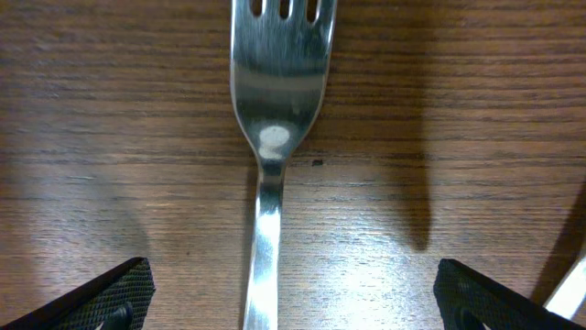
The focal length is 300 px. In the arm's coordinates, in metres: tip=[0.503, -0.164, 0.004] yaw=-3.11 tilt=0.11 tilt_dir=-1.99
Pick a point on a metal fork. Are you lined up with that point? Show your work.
Metal fork: at (275, 137)
Going straight down, the gripper lands at: (288, 254)
Gap right in the picture ≈ -0.004 m
Gap up in the picture ≈ 0.043 m
Picture right, in the arm's axes = (cos(yaw), sin(yaw)) = (cos(-3.11), sin(-3.11)) = (-1.000, -0.032)
Picture up, in the arm's axes = (-sin(yaw), cos(yaw)) = (0.032, -1.000)
Move = gap right * picture right + gap up * picture up = -0.004 * (-1.000, -0.032) + 0.043 * (0.032, -1.000) = (0.005, -0.043) m
Goal = tip + move = (0.503, -0.164) + (0.005, -0.043) = (0.508, -0.207) m
Distance to move = sqrt(0.005^2 + (-0.043)^2) = 0.043 m
Lined up (within 0.02 m)? 0.043 >= 0.02, so no
